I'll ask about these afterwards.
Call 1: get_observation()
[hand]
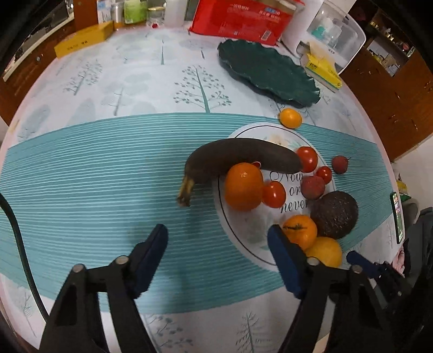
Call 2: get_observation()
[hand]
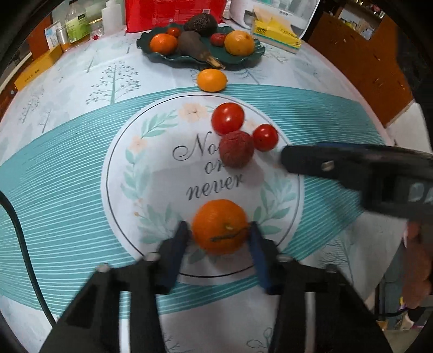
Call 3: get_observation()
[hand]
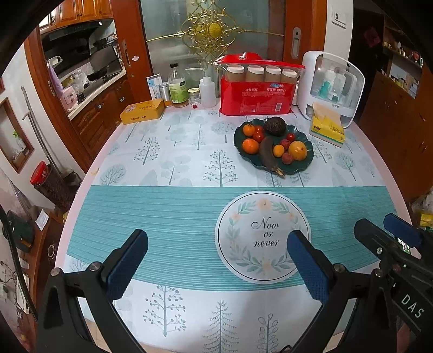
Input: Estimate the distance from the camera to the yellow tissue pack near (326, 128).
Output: About 45.3cm
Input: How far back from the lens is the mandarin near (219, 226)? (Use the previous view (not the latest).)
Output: About 9.9cm
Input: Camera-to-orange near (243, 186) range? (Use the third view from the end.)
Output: About 14.0cm
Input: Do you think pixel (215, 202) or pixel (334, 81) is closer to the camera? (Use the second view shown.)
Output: Pixel (215, 202)
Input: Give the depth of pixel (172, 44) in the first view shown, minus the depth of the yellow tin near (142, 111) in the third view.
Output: -31.2cm
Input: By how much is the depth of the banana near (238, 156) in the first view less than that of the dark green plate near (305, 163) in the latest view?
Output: 23.5cm
